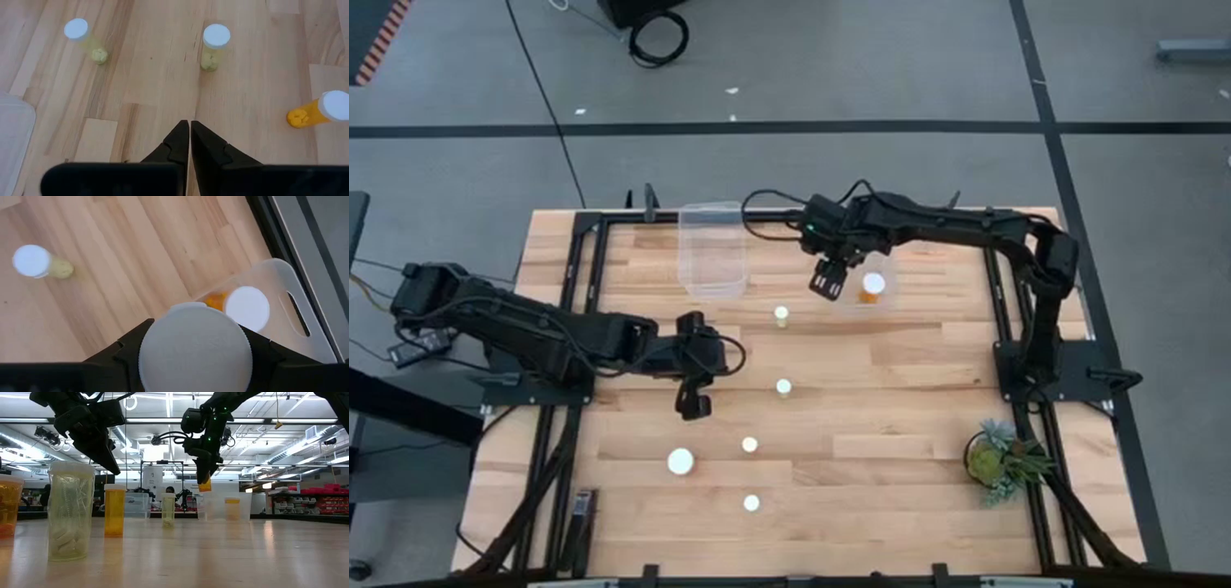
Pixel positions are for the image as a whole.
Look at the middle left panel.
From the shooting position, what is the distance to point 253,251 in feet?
0.812

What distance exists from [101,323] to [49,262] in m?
0.093

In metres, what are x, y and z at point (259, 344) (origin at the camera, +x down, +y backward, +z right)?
(0.020, -0.072, 0.035)

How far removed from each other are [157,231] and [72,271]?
0.114 metres

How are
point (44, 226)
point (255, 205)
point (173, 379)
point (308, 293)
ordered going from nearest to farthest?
1. point (173, 379)
2. point (44, 226)
3. point (255, 205)
4. point (308, 293)

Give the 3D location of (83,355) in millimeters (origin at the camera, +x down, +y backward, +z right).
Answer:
(73, -214, -109)

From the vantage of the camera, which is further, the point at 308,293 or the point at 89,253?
the point at 308,293

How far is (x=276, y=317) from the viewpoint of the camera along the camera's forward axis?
0.252 m

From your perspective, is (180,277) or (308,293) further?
(308,293)

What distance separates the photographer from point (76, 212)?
21.0 cm

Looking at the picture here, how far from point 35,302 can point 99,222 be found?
4.73 inches

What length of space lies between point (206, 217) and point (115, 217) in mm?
117

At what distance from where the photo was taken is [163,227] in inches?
8.91

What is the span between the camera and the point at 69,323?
0.691 ft

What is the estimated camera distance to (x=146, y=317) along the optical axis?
22.5cm

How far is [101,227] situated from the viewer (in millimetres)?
215

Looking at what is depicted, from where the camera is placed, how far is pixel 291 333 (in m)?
0.257
